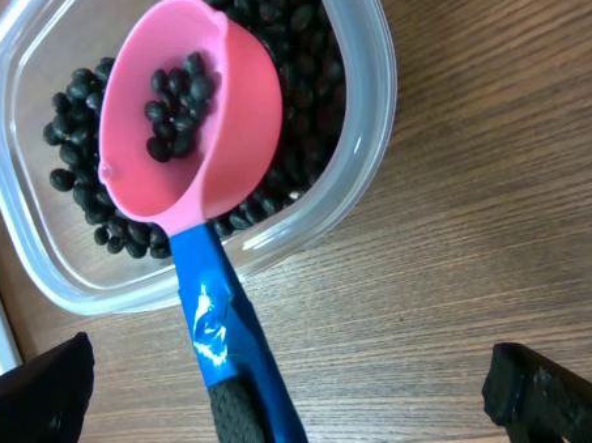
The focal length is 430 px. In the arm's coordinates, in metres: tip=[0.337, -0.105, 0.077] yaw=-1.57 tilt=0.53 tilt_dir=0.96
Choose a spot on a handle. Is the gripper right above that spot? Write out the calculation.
Handle: pixel (238, 365)
Where the gripper would land: (390, 265)
Gap right in the picture ≈ -0.014 m
Gap up in the picture ≈ -0.004 m
Picture right, in the arm's axes = (cos(yaw), sin(yaw)) = (cos(-1.57), sin(-1.57)) = (0.001, -1.000)
Picture up, in the arm's axes = (-sin(yaw), cos(yaw)) = (1.000, 0.001)
Move = gap right * picture right + gap up * picture up = -0.014 * (0.001, -1.000) + (-0.004) * (1.000, 0.001) = (-0.004, 0.014) m
New position = tip + move = (0.337, -0.105) + (-0.004, 0.014) = (0.333, -0.091) m
Distance to move = sqrt((-0.004)^2 + 0.014^2) = 0.015 m
Lined up (within 0.02 m)? 0.015 < 0.02, so yes
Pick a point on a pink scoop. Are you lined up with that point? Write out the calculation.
Pink scoop: pixel (238, 130)
Where the gripper would land: (390, 265)
Gap right in the picture ≈ -0.030 m
Gap up in the picture ≈ 0.053 m
Picture right, in the arm's axes = (cos(yaw), sin(yaw)) = (cos(-1.57), sin(-1.57)) = (0.001, -1.000)
Picture up, in the arm's axes = (-sin(yaw), cos(yaw)) = (1.000, 0.001)
Move = gap right * picture right + gap up * picture up = -0.030 * (0.001, -1.000) + 0.053 * (1.000, 0.001) = (0.053, 0.030) m
New position = tip + move = (0.337, -0.105) + (0.053, 0.030) = (0.390, -0.075) m
Distance to move = sqrt(0.053^2 + 0.030^2) = 0.061 m
Lined up (within 0.02 m)? 0.061 >= 0.02, so no
